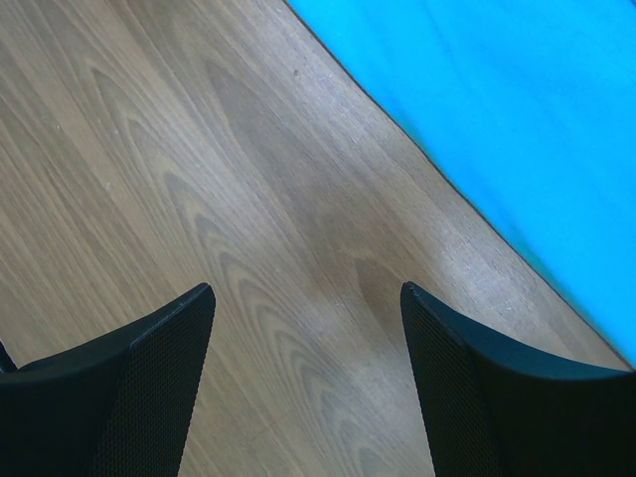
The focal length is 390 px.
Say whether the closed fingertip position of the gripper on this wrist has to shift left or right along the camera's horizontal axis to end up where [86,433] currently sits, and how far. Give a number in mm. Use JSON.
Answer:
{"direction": "left", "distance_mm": 36}

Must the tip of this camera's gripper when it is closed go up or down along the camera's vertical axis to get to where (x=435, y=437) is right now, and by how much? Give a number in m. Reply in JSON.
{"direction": "down", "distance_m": 0.035}

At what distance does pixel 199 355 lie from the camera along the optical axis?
0.431 ft

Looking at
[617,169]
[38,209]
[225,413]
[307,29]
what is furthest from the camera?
[38,209]

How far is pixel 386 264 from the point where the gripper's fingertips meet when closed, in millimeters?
93

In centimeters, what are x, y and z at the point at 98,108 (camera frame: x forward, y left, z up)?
(26.4, 15.2, 9.0)

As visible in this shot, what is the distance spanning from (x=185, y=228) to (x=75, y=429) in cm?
19.8

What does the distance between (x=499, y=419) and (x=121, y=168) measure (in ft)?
0.879

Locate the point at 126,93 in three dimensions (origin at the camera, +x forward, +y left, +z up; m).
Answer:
(0.259, 0.130, 0.098)

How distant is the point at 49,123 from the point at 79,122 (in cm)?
2.5

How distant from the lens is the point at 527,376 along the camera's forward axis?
2.40 inches

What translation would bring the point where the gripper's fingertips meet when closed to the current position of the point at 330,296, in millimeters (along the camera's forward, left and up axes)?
(89, -12, -14)

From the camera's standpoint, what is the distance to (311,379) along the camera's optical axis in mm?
242

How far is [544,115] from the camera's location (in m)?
0.207

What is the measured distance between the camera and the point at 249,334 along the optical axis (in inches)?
9.82

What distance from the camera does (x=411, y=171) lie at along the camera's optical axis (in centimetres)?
22.5

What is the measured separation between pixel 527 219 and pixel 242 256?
0.168 m

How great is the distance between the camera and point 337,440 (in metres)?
0.241

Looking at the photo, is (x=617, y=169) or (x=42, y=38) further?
(x=42, y=38)

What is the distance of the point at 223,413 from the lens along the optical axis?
256 mm

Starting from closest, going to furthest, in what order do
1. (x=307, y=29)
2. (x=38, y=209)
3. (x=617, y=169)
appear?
(x=617, y=169) → (x=307, y=29) → (x=38, y=209)

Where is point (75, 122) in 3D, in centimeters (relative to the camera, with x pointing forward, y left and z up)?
(26.8, 17.1, 8.2)

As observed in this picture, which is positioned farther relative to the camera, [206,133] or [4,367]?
[4,367]

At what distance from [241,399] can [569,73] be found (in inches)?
10.62

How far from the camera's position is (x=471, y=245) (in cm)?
22.1

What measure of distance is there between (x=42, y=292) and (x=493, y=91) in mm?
327
